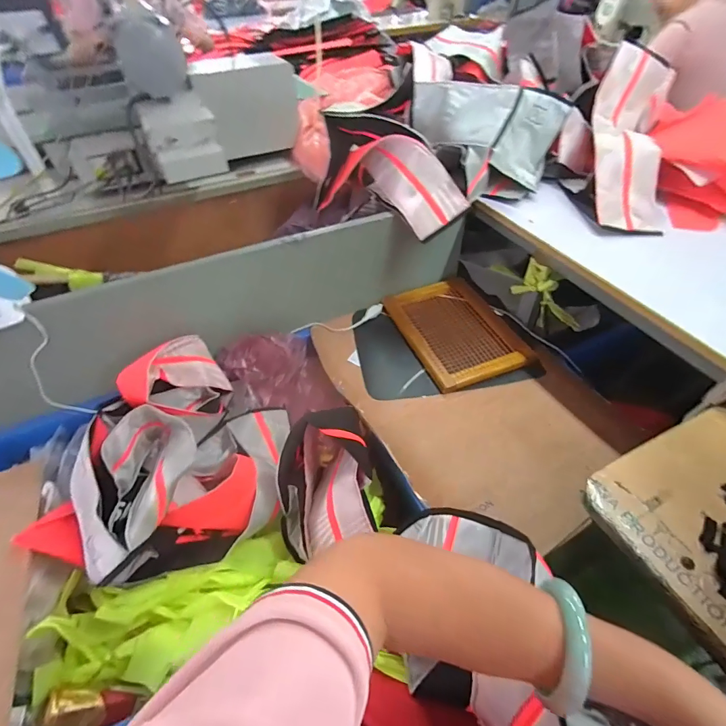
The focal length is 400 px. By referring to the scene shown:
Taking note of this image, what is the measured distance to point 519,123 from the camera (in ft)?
3.054

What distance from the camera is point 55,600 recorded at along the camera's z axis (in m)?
0.648

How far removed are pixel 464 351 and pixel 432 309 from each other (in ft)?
0.506

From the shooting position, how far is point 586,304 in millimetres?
1085

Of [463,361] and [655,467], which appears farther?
[463,361]

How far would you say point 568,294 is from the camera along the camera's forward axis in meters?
1.119

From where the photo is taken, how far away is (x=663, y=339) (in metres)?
0.635

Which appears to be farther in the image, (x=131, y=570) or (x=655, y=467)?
(x=131, y=570)

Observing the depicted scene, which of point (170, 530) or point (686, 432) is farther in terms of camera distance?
point (170, 530)

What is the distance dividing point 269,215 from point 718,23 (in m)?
1.477

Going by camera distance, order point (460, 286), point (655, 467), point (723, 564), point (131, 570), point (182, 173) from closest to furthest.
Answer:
1. point (723, 564)
2. point (655, 467)
3. point (131, 570)
4. point (182, 173)
5. point (460, 286)

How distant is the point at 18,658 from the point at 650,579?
82.1cm

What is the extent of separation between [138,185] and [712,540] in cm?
131.0

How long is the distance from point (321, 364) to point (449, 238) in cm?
44.7

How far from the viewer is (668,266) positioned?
3.025ft

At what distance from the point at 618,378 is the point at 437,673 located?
0.827m

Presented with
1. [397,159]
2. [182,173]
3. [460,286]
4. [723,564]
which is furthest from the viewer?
[460,286]

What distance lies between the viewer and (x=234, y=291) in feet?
2.767

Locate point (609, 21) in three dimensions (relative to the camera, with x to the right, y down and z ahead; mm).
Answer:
(951, -1318, 1526)

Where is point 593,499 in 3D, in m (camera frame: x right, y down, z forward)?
(0.254, 0.151, 0.436)

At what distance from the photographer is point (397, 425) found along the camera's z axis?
0.800m

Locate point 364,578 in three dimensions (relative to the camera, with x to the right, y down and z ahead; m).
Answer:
(0.001, 0.137, 0.252)

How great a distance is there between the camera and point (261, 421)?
2.804ft
